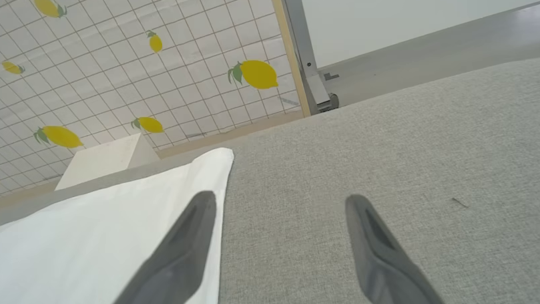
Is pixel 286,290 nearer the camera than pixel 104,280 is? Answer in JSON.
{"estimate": true}
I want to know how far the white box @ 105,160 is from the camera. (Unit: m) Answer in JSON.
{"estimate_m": 0.847}
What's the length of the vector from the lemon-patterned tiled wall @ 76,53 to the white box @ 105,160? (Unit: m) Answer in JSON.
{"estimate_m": 0.265}
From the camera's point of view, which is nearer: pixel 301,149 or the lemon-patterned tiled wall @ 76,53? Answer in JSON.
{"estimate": "pixel 301,149"}
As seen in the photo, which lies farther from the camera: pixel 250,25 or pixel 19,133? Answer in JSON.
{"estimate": "pixel 19,133"}
